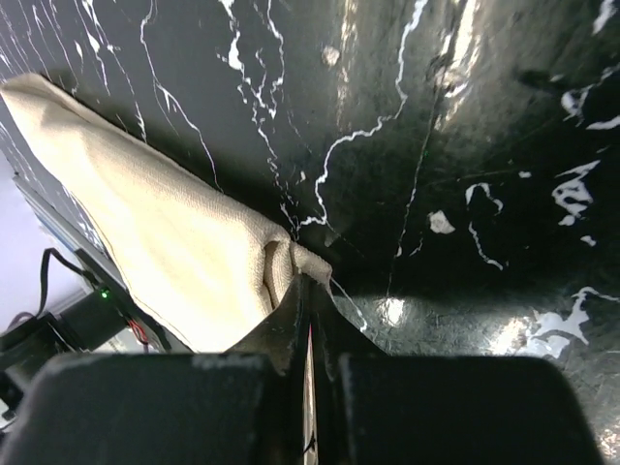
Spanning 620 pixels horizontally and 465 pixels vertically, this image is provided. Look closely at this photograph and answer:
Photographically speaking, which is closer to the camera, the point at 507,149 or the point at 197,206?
the point at 507,149

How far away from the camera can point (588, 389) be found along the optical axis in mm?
93

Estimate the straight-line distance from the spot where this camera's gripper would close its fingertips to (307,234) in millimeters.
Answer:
23

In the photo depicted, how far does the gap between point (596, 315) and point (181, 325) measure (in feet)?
1.003

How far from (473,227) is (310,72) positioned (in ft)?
0.184

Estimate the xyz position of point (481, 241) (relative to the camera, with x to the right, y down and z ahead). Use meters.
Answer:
(0.040, 0.001, 0.090)

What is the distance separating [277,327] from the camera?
9.2 centimetres

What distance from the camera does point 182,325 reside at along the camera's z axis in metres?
0.319

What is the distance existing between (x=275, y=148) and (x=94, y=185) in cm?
16.3

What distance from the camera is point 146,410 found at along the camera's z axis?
1.20 inches

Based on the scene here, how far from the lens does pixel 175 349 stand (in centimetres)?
44.4

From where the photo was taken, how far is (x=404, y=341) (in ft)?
0.437

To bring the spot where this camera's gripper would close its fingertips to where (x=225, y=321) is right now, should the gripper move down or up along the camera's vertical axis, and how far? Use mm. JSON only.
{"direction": "down", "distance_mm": 32}

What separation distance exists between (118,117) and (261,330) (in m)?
0.159

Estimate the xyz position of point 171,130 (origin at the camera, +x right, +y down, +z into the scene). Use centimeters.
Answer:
(-6.1, -4.6, 16.2)

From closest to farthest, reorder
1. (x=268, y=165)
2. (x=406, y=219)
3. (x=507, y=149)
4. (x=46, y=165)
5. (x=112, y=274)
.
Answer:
(x=507, y=149)
(x=406, y=219)
(x=268, y=165)
(x=46, y=165)
(x=112, y=274)

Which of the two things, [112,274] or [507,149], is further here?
[112,274]

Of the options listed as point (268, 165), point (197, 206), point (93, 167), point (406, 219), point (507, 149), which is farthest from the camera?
point (93, 167)

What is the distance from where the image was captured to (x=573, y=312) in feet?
0.276

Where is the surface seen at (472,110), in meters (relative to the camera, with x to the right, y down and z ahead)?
(0.032, -0.025, 0.075)

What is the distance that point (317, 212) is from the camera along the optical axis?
0.127 meters

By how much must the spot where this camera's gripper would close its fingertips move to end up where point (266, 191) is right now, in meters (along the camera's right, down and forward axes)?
(-0.016, -0.036, -0.009)

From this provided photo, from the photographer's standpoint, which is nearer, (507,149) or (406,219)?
(507,149)

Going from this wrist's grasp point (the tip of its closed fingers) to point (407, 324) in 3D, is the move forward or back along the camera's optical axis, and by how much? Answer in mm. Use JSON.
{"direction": "back", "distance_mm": 22}

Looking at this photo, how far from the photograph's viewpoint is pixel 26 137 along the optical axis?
241mm

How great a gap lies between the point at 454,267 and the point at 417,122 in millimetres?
40

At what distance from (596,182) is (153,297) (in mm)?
338
